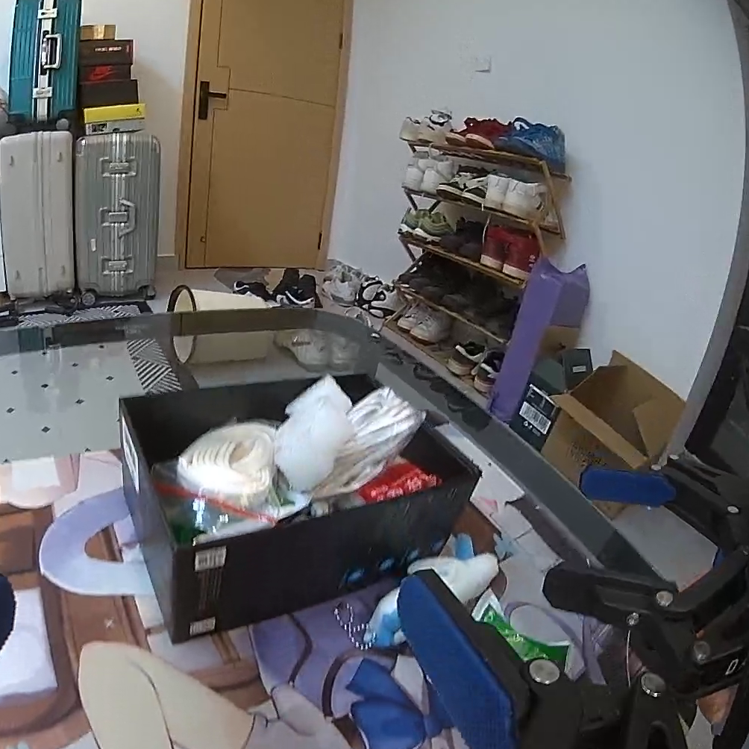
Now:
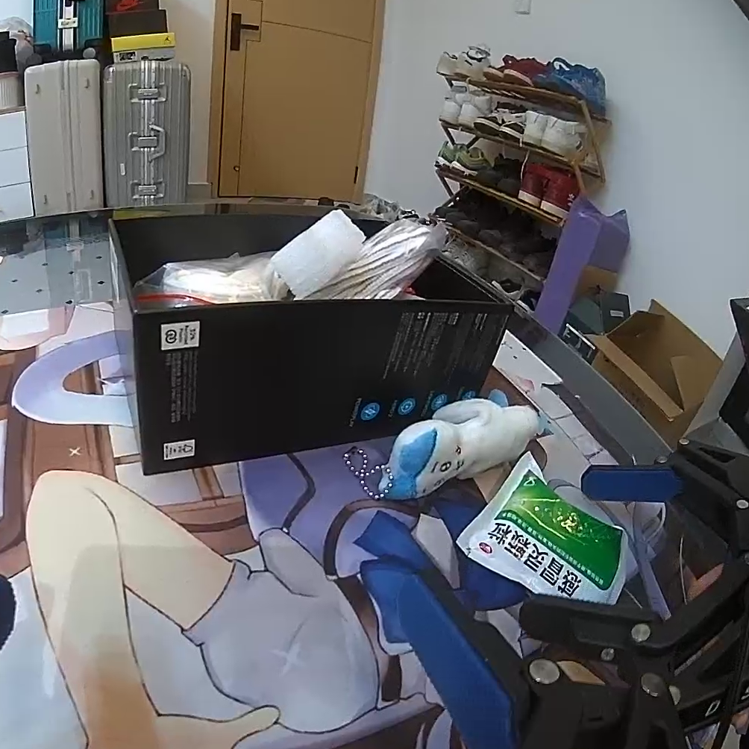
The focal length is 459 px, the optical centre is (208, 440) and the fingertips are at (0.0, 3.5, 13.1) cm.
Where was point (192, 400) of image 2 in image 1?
[216, 596]
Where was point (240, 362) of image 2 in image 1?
[254, 564]
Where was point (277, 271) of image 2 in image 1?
[278, 464]
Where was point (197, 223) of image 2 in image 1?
[202, 396]
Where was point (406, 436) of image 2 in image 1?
[386, 605]
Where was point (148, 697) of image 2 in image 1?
out of view
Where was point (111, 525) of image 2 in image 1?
[153, 693]
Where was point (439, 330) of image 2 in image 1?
[416, 508]
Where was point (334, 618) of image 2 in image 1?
out of view
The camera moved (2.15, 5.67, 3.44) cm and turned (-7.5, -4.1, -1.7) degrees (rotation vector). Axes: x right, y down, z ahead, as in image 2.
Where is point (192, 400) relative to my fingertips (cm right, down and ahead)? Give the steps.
Same point in image 1: (216, 596)
Lens distortion: small
With the camera's turn undone = (216, 596) rotated by (7.5, 4.1, 1.7) degrees = (245, 533)
Parallax in y = 533 - 400 = 133 px
Pixels from centre = 533 - 440 = 93 px
Depth = (focal length * move down - pixels from centre * move ahead) / parallax = (459 * 5.67 - 93 * 3.44) / 133 = (2602.53 - 319.92) / 133 = 2282.61 / 133 = 17.2 cm
Right of the camera = (x - centre x) * depth / focal length = (192 - 208) * 17.2 / 459 = -0.6 cm
Down from the camera = (y - centre y) * depth / focal length = (400 - 440) * 17.2 / 459 = -1.5 cm
Offset = (right, down, depth) - fingertips = (-0.6, -1.5, 17.2) - (0.0, 3.5, 13.1) = (-0.6, -5.0, 4.1) cm
Between the fingers? no
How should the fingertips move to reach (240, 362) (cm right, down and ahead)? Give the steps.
Same point in image 1: (254, 564)
Lens distortion: small
With the camera's turn undone = (254, 564) rotated by (7.5, 4.1, 1.7) degrees = (283, 504)
Parallax in y = 504 - 362 = 142 px
Pixels from centre = 504 - 440 = 64 px
Depth = (focal length * move down - pixels from centre * move ahead) / parallax = (459 * 5.67 - 64 * 3.44) / 142 = (2602.53 - 220.16) / 142 = 2382.37 / 142 = 16.8 cm
Right of the camera = (x - centre x) * depth / focal length = (240 - 208) * 16.8 / 459 = 1.2 cm
Down from the camera = (y - centre y) * depth / focal length = (362 - 440) * 16.8 / 459 = -2.9 cm
Offset = (right, down, depth) - fingertips = (1.2, -2.9, 16.8) - (0.0, 3.5, 13.1) = (1.2, -6.4, 3.7) cm
Between the fingers? no
